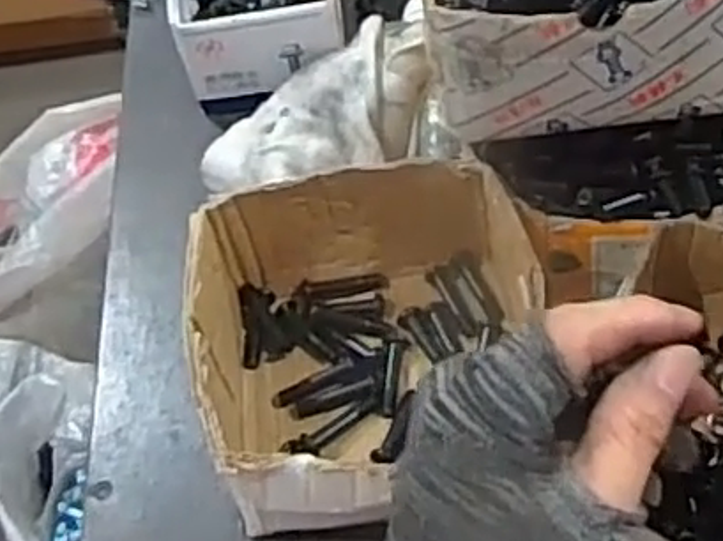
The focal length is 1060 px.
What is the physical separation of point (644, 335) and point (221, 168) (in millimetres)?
292

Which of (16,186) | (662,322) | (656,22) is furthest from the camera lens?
(16,186)

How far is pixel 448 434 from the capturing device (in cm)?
30.4

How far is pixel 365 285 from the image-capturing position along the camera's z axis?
52.9cm

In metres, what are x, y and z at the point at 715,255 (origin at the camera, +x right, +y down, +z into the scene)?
(0.153, -0.006, 0.442)

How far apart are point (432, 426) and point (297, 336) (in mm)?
215

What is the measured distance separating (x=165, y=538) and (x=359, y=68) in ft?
0.801

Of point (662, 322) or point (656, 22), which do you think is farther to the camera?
point (656, 22)

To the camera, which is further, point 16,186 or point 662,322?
point 16,186

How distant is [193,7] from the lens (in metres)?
0.628

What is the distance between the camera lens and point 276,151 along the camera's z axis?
1.780 ft

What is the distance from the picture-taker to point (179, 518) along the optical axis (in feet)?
1.576

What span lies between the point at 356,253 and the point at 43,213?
1.207 feet

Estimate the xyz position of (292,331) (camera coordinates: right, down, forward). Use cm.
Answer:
(-3.1, 2.8, 51.6)

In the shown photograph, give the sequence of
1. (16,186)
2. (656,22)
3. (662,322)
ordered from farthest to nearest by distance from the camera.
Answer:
(16,186) → (656,22) → (662,322)

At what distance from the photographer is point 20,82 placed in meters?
1.745

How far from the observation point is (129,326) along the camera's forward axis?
1.784 feet

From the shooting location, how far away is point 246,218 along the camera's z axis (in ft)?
1.618

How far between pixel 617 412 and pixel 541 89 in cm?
16.5

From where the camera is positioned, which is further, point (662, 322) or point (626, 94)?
point (626, 94)

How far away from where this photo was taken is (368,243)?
524mm

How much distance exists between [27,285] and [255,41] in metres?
0.349

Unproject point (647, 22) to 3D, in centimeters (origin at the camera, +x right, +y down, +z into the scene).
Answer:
(10.9, -9.5, 39.0)
